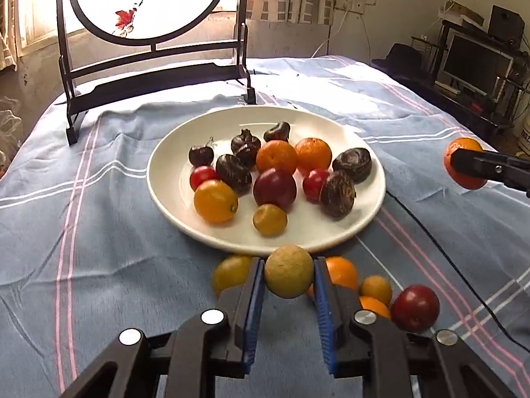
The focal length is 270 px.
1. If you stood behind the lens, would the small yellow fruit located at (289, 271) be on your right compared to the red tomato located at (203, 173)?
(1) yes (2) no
(1)
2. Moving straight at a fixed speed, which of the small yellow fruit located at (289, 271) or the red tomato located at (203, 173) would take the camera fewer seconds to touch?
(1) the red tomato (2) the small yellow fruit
(2)
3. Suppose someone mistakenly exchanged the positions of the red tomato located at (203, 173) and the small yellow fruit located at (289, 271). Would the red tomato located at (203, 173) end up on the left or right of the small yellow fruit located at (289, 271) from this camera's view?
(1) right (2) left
(1)
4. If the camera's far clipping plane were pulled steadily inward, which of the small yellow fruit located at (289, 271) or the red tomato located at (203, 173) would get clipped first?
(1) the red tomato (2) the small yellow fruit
(1)
